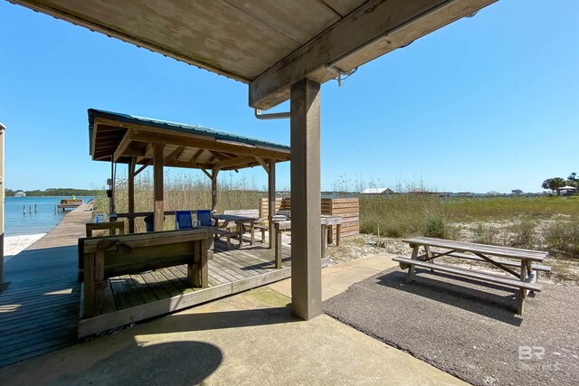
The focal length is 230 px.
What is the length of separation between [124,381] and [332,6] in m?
3.25

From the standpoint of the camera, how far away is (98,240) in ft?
7.46

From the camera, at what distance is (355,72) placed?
2.34m

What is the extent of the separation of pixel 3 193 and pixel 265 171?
418 centimetres

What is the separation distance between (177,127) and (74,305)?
2623 millimetres

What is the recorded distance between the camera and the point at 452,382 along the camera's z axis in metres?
1.66

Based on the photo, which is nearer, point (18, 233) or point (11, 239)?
point (11, 239)

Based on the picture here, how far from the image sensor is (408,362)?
73.7 inches

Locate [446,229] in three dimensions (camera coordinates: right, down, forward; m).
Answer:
(4.51, 1.04, 6.74)

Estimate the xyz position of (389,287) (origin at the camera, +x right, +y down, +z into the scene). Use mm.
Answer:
(1479, 1392, 3471)

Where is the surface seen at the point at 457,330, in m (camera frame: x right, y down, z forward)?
(1.66, 1.36, 2.32)

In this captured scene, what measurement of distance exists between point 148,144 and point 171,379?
14.5 ft

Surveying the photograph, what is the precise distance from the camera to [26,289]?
3.21 m

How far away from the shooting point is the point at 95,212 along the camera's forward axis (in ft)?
35.1

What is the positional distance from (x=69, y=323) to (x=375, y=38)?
3980mm

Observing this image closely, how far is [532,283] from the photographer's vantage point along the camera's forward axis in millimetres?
2805

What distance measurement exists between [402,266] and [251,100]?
3.40 meters

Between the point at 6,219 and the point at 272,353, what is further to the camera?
the point at 6,219

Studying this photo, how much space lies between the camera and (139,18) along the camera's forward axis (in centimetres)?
198

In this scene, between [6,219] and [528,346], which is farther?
[6,219]

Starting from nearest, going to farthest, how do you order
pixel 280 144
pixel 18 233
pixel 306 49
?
pixel 306 49, pixel 280 144, pixel 18 233

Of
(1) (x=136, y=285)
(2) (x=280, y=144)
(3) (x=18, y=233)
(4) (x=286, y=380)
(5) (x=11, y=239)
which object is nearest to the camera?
(4) (x=286, y=380)

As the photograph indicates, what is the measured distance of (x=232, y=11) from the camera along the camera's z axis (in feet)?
6.22
